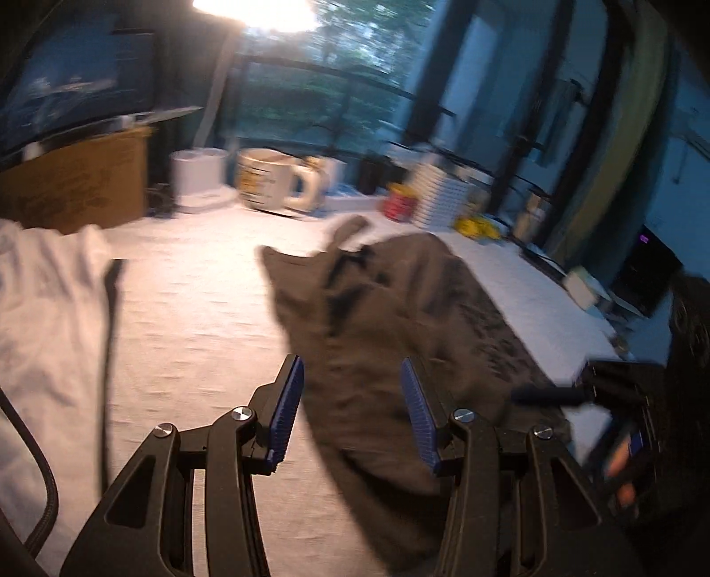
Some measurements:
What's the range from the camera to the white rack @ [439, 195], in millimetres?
471 millimetres

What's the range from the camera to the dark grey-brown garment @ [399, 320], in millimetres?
231 millimetres

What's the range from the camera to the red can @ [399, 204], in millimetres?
482 millimetres

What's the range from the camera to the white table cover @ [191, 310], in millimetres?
214 millimetres

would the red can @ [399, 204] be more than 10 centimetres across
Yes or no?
no

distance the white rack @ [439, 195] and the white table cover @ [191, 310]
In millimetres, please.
446 millimetres

